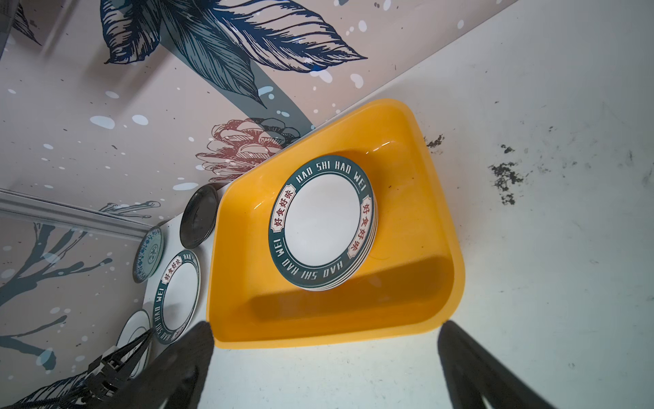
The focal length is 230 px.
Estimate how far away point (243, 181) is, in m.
0.41
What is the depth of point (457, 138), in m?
0.29
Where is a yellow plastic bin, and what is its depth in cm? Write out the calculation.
Location: (403, 294)
Endpoints: (315, 132), (341, 342)
Apparent size = sqrt((341 - 315)**2 + (342 - 132)**2) = 212 px
Actual size ~ 25.0 cm
Depth = focal length * actual size / apparent size = 230 * 25.0 / 212 = 27.1 cm
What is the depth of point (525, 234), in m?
0.23
